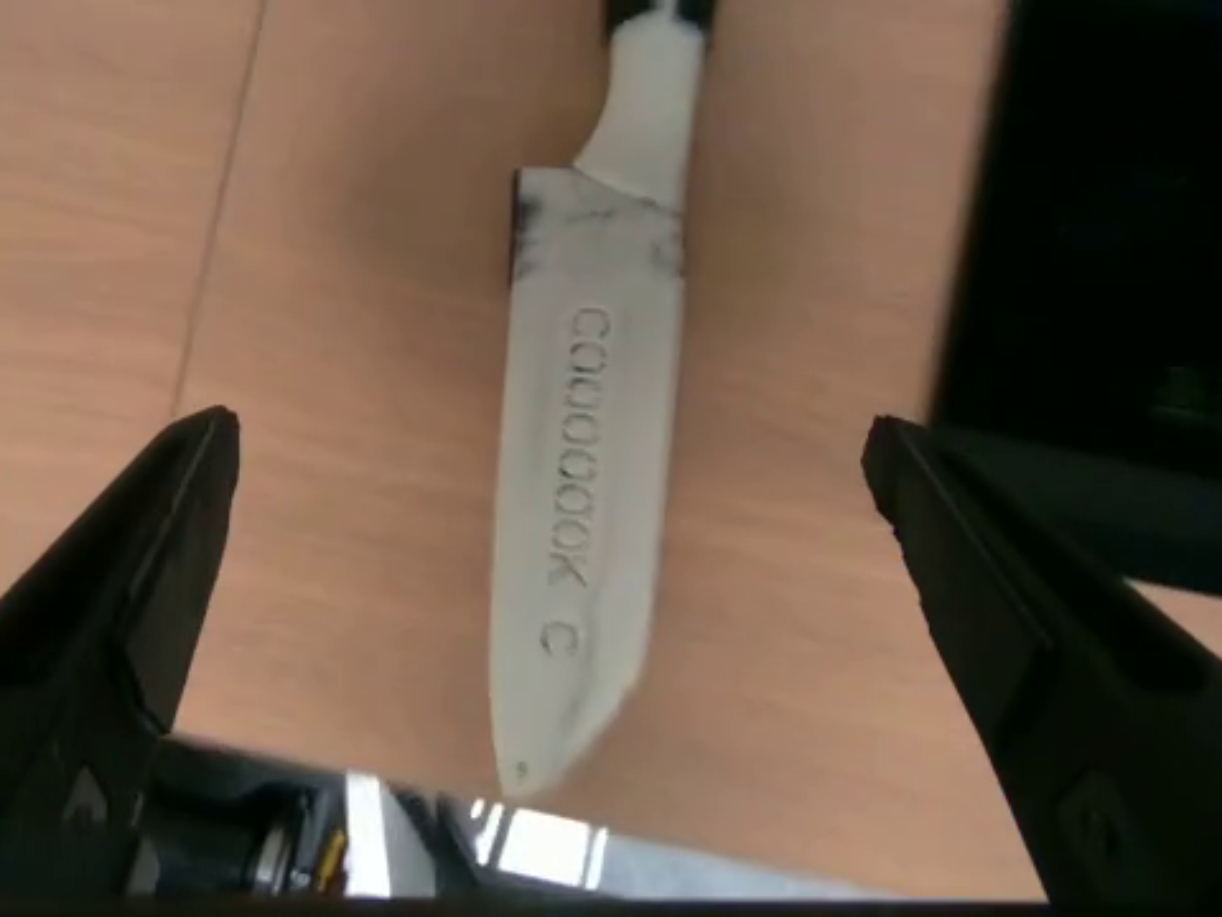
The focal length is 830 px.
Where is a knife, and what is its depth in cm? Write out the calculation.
Location: (594, 322)
Edges: (504, 387), (674, 404)
Size in pixels = sqrt((674 - 504)^2 + (404 - 387)^2) = 171 px
Physical size: about 4.3 cm
Depth = focal length * physical size / size in pixels = 830 * 4.3 / 171 = 20.9 cm
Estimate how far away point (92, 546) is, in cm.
9.2
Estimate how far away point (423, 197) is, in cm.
22.3
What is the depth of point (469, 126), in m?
0.223
